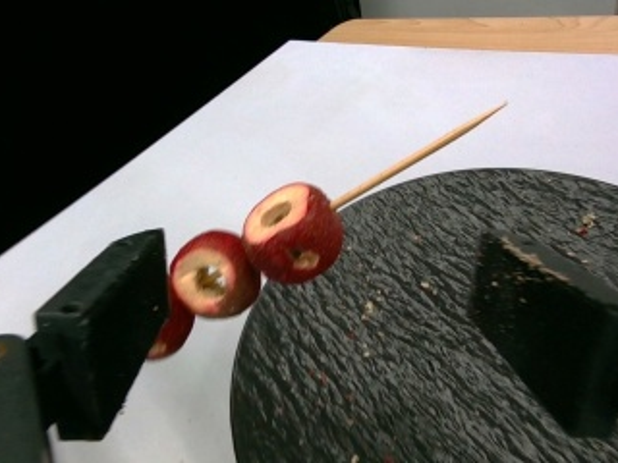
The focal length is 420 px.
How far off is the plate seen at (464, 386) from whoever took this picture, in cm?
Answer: 17.2
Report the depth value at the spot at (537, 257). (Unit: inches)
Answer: 3.3
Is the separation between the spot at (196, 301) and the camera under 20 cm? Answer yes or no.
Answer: Yes
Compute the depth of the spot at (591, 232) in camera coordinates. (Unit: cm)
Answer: 19.1
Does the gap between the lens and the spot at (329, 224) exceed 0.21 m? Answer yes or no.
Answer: No
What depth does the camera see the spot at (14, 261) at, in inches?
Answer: 15.8
